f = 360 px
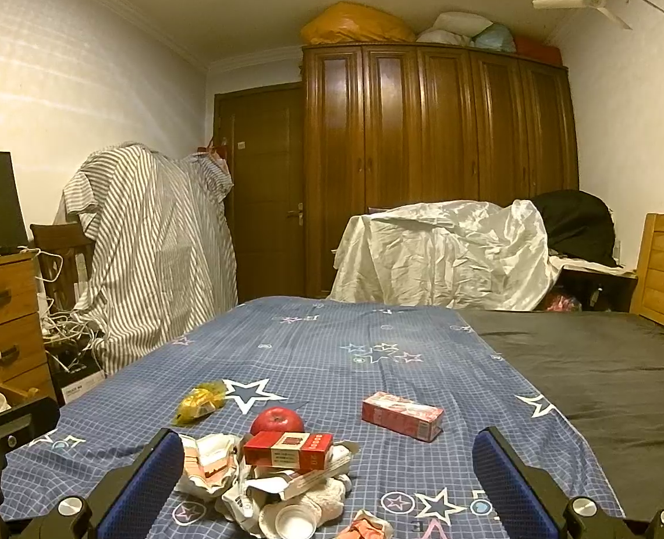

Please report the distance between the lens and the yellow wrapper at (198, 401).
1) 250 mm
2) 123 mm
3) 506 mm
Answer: 3)
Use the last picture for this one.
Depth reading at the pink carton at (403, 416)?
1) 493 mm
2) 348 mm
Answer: 1)
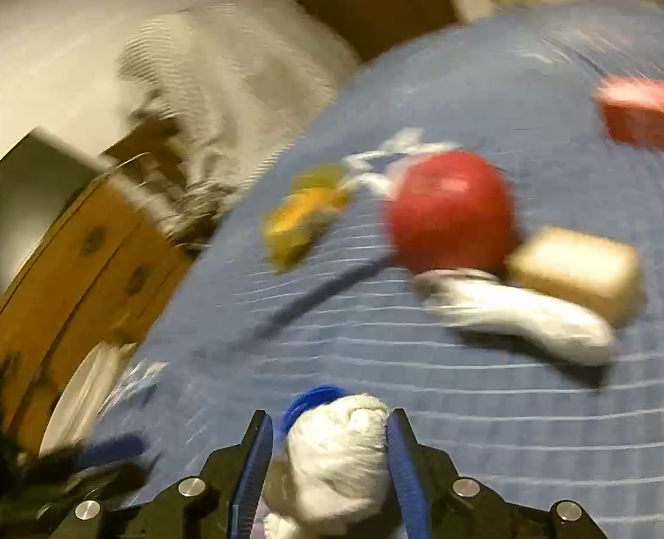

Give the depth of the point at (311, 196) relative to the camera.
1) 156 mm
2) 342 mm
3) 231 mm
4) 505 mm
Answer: 2)
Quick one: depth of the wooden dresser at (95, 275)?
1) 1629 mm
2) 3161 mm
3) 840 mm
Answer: 3)
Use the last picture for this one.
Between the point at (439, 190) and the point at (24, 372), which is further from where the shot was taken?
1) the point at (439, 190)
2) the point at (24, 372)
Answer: 2)
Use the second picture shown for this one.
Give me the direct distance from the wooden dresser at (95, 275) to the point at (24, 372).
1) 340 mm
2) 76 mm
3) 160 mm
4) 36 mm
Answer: 1)
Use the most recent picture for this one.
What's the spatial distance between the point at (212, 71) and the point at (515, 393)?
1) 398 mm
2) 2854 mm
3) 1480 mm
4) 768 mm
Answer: 3)
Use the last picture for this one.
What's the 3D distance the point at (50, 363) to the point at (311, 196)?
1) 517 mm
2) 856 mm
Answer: 2)
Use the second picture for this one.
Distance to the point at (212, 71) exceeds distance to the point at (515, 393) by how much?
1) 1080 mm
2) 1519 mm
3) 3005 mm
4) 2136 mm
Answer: 1)
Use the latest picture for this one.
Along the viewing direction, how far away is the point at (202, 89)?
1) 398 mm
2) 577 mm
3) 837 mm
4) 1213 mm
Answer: 4)
